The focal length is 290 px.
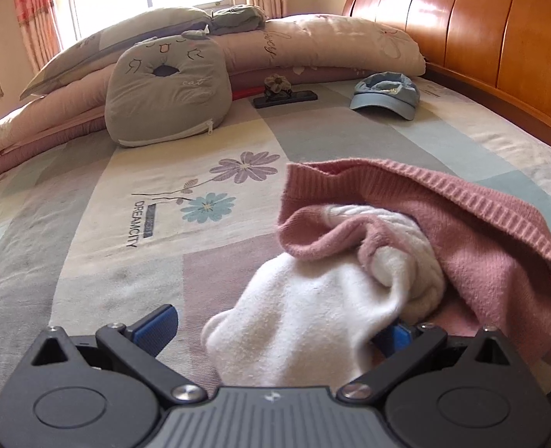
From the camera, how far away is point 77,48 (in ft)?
2.107

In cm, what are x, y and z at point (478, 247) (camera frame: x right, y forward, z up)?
(11.8, 13.7, -1.2)

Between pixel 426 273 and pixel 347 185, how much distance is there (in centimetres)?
8.0

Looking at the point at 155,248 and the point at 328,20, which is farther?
the point at 328,20

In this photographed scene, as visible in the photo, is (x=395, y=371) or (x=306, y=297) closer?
(x=395, y=371)

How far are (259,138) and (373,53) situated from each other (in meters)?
0.587

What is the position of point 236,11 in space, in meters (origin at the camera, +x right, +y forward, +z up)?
(-0.114, 0.689, 0.639)

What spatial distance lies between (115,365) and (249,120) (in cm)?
60.1

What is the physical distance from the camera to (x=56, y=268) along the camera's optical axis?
0.997ft

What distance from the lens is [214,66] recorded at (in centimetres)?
59.6

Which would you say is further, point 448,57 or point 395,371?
point 448,57

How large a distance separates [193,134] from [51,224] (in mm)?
334

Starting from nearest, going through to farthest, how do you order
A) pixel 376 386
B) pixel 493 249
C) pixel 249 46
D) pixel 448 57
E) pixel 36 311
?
pixel 376 386
pixel 493 249
pixel 36 311
pixel 249 46
pixel 448 57

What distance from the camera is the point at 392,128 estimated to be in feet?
1.751

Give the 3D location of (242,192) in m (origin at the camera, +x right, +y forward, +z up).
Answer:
(-0.044, 0.389, 0.042)

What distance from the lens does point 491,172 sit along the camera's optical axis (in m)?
0.395

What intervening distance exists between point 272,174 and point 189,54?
438mm

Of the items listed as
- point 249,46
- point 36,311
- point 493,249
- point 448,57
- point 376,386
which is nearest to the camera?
point 376,386

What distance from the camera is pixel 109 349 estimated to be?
7.3 centimetres

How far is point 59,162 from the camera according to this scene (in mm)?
602

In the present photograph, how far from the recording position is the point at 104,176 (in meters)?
0.482

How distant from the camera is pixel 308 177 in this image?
200 millimetres
